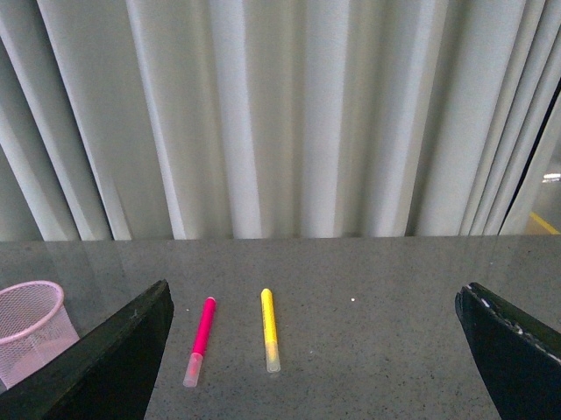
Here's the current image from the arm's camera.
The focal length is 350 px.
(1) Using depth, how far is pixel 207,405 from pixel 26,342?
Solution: I'd say 0.188 m.
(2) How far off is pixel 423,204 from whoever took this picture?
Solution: It's about 0.658 m away.
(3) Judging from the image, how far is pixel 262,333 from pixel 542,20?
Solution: Roughly 0.554 m in a straight line.
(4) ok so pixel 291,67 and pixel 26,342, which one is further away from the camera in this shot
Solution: Pixel 291,67 lies farther out.
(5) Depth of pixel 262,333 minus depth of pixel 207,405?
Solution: The gap is 0.086 m.
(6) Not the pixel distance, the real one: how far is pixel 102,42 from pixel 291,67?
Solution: About 0.286 m apart.
